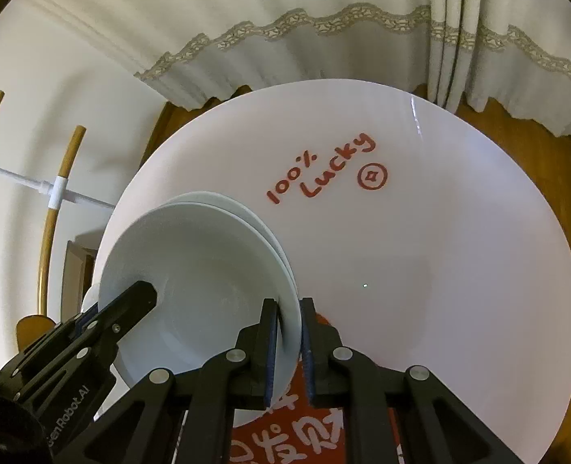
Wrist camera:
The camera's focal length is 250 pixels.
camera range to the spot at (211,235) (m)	0.119
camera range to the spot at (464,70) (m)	0.560
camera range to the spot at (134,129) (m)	1.311
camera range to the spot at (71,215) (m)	1.054
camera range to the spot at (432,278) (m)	0.152
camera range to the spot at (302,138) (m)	0.212
